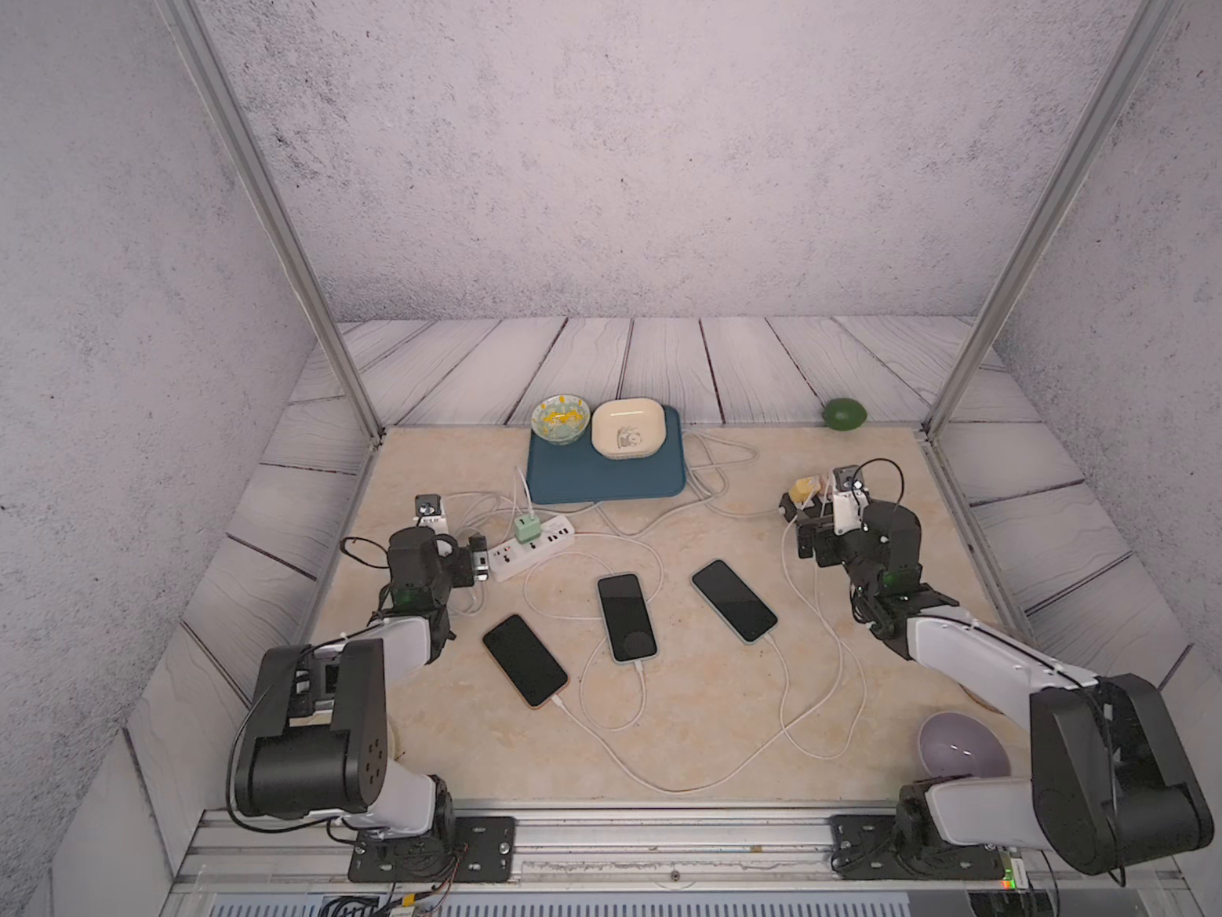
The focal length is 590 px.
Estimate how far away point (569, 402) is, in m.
1.197
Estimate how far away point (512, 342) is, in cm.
112.8
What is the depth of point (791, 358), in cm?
114.9
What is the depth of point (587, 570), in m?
1.018
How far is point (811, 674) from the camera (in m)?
0.884
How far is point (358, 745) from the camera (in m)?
0.448
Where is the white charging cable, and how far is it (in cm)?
(782, 705), 86.0 cm
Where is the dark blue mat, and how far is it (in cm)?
(573, 471), 114.3 cm
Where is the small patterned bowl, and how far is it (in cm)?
(558, 419), 121.0 cm
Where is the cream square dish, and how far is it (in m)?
(629, 427), 1.194 m
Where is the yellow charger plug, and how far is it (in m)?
(803, 489), 1.047 m
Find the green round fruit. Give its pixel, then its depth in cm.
(841, 413), 120.3 cm
